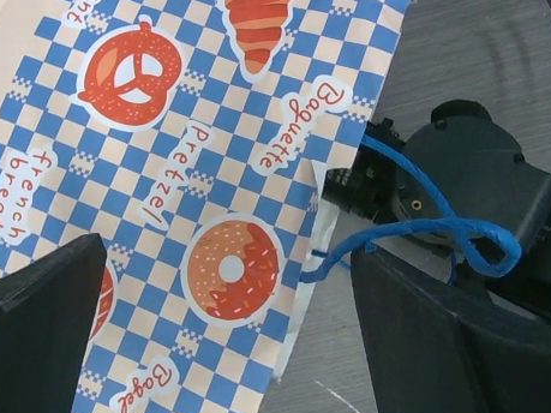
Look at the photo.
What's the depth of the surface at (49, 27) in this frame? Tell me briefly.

Close to 220 mm.

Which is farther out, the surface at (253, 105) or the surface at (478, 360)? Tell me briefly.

The farther one is the surface at (253, 105).

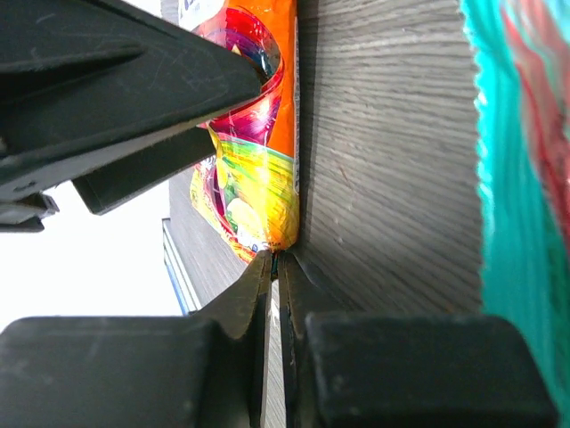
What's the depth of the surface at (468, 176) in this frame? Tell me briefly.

Close to 76 mm.

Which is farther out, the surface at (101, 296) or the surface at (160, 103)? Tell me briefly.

The farther one is the surface at (101, 296).

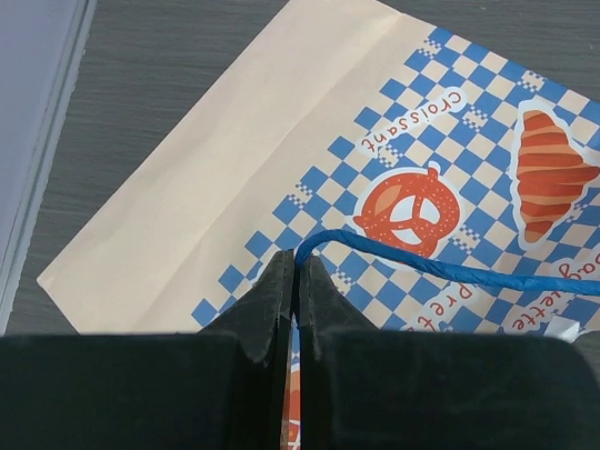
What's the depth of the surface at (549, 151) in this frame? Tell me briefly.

Close to 231 mm.

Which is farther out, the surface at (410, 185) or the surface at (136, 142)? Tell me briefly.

The farther one is the surface at (136, 142).

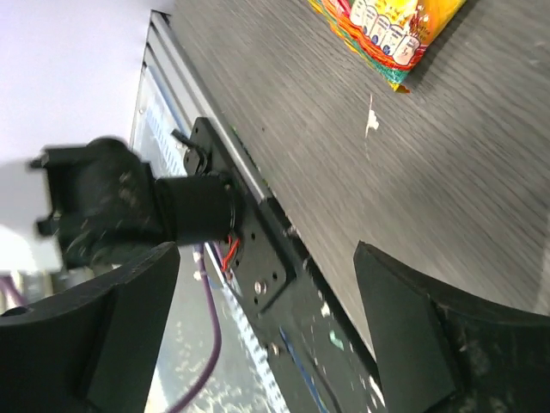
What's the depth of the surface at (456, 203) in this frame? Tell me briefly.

Close to 160 mm.

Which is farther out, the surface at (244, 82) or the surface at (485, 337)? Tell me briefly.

The farther one is the surface at (244, 82).

